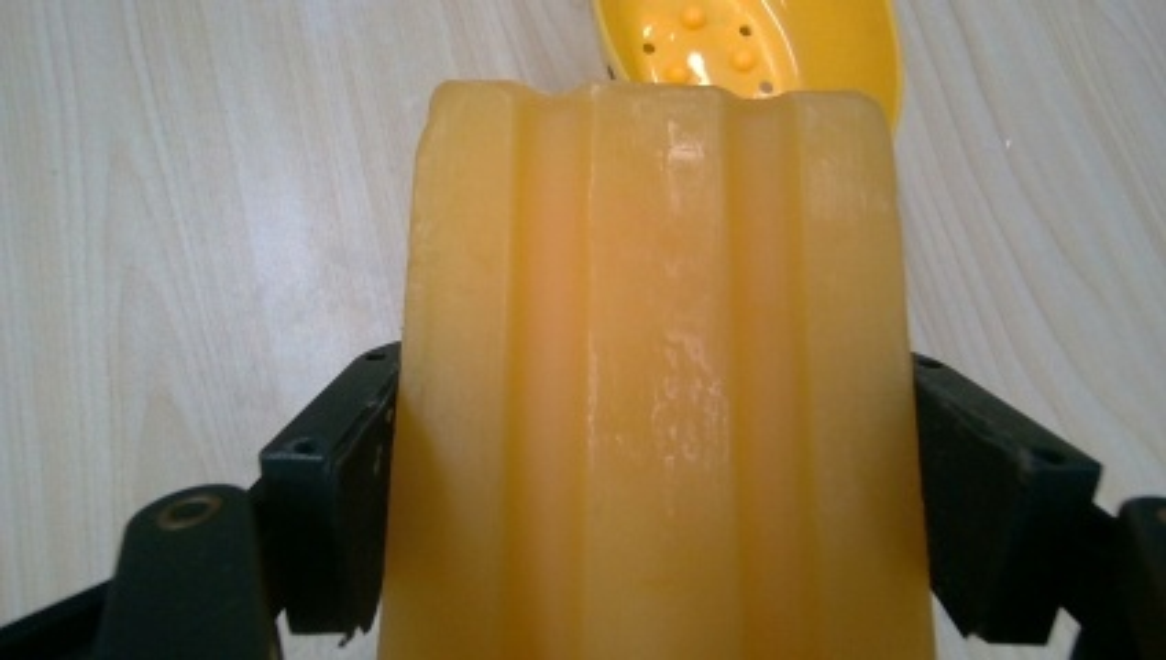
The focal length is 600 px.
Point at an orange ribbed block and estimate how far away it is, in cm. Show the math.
Pixel: (647, 372)
Edges: (402, 369), (911, 369)
Apparent size = 911 - 402 = 509 px
Real size: about 6.6 cm
Distance = focal length * real size / apparent size = 600 * 6.6 / 509 = 7.8 cm
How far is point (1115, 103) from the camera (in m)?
0.220
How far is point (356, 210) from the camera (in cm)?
20.4
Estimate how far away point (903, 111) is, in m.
0.216
